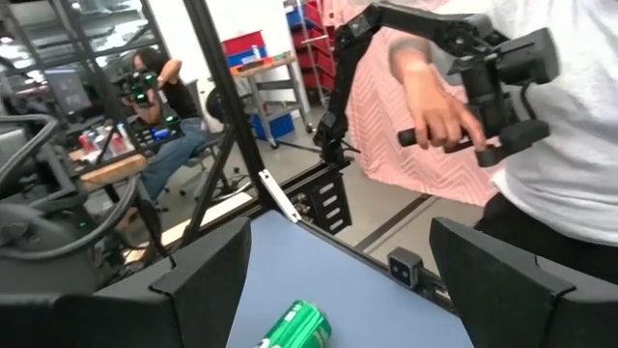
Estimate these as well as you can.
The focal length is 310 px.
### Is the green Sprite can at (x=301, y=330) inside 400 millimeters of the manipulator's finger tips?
yes

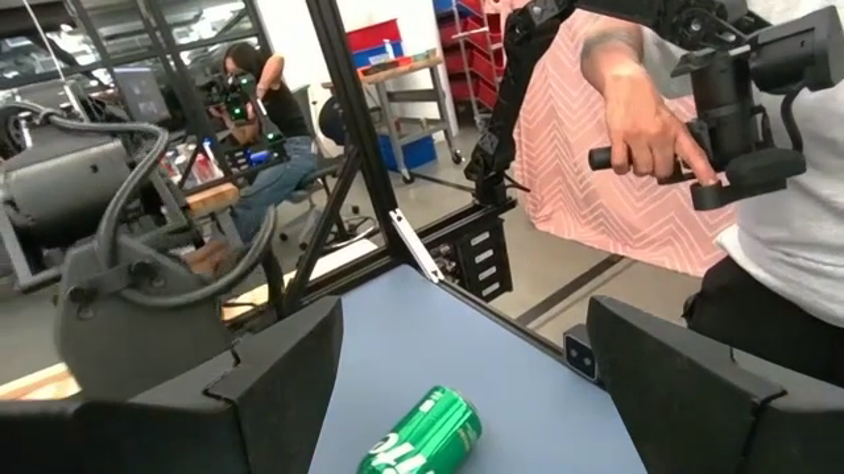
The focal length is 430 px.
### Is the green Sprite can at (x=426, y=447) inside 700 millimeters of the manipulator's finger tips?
yes

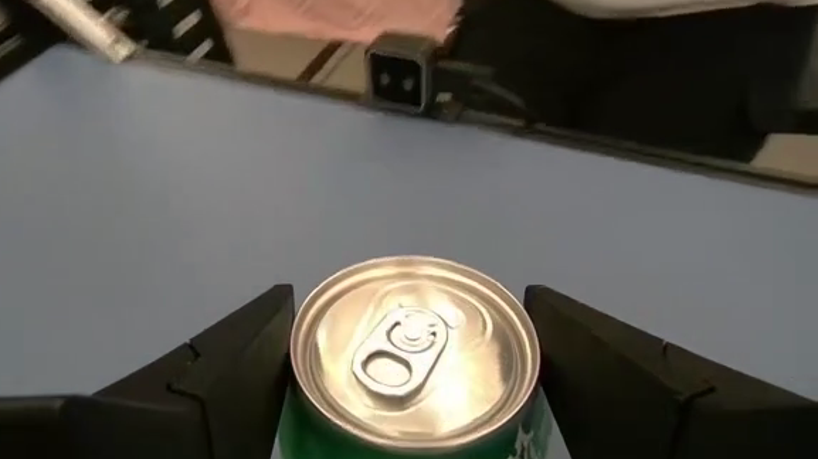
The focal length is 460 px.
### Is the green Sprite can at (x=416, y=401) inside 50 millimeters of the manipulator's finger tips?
yes

